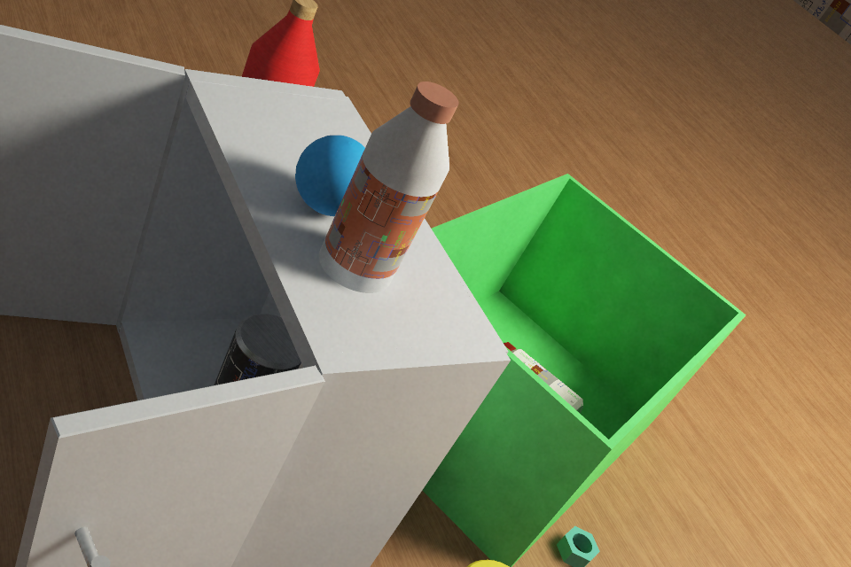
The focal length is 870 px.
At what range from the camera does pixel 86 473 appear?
0.493 m

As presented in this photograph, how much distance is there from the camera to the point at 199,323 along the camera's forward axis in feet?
3.249

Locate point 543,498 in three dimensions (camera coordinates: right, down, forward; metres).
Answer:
(0.118, 0.214, 0.866)

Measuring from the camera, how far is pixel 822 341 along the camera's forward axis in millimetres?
1634

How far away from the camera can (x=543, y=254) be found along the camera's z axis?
1.248 m

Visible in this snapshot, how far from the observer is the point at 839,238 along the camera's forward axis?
2066 millimetres

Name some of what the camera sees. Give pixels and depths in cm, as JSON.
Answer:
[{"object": "ball", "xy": [327, 171], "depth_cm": 65.7}, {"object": "nut", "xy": [581, 543], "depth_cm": 99.5}]

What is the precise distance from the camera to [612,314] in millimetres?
1209

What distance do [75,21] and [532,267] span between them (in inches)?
32.58

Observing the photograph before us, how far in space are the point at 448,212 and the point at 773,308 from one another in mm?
684

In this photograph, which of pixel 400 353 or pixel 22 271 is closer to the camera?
pixel 400 353

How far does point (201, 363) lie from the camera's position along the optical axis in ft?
3.111

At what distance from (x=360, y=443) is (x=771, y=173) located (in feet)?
6.102

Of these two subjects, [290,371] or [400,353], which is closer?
[290,371]

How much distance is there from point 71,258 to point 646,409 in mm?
599

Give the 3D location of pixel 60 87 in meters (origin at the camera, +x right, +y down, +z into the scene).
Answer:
(-0.315, -0.169, 0.749)

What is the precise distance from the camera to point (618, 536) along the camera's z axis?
103.9cm

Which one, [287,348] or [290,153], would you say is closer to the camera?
[290,153]
